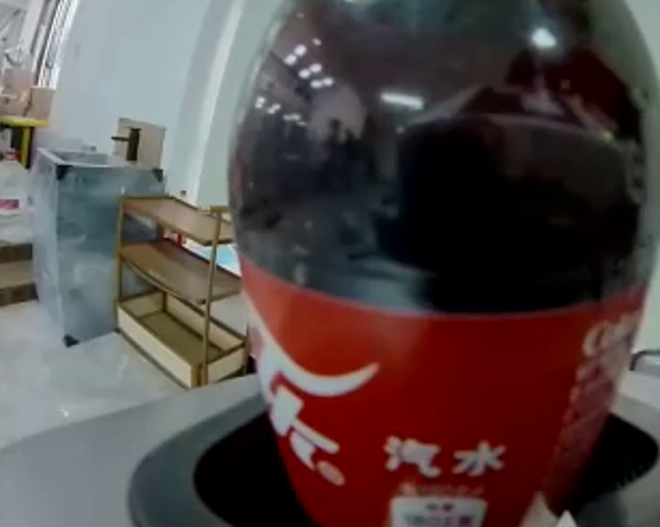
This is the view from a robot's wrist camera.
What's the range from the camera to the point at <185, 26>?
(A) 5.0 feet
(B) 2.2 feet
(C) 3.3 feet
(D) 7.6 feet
A
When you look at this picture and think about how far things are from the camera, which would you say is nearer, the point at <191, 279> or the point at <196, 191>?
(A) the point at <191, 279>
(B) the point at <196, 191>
A
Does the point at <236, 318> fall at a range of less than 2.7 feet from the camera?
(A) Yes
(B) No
B
